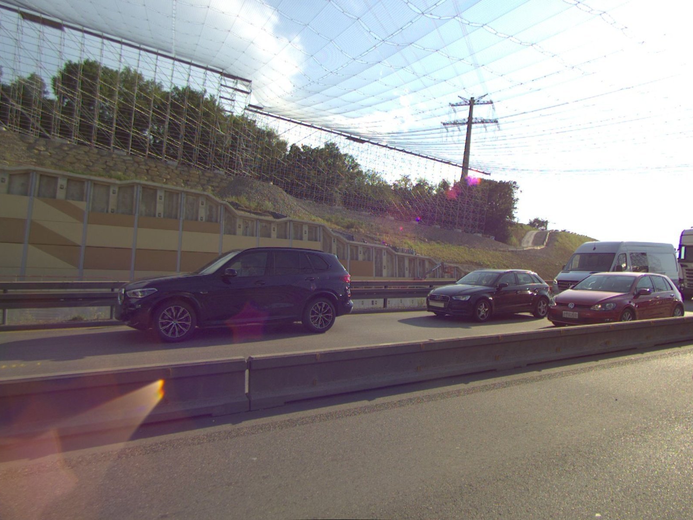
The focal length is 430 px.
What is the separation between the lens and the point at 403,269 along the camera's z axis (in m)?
72.5

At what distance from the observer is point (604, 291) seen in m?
10.4

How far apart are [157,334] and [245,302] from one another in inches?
64.3

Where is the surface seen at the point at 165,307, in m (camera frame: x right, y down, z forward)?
(-3.27, 0.83, 7.68)

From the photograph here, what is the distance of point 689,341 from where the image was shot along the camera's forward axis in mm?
6881

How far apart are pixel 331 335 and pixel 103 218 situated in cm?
4775

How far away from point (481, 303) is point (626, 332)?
157 inches

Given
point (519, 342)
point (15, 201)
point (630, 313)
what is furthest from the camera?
point (15, 201)

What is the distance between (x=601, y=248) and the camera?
1648cm

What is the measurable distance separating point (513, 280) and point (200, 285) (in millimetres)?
8922

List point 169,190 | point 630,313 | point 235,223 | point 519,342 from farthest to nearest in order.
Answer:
point 235,223 → point 169,190 → point 630,313 → point 519,342

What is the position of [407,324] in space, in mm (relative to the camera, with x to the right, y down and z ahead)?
(1453, 1469, 10144)

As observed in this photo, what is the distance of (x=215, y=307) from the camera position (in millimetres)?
8087

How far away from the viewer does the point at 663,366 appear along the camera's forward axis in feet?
20.9

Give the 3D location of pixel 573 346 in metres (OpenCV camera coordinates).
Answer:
(3.86, 1.41, 7.27)

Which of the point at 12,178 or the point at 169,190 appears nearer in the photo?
the point at 12,178

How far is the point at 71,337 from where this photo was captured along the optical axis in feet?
24.8

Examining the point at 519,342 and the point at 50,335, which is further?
the point at 50,335

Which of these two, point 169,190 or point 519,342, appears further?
point 169,190

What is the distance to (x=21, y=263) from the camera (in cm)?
4294

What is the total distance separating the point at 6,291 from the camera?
8.70 meters

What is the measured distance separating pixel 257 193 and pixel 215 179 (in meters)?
7.46

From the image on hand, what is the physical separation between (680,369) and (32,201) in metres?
53.8
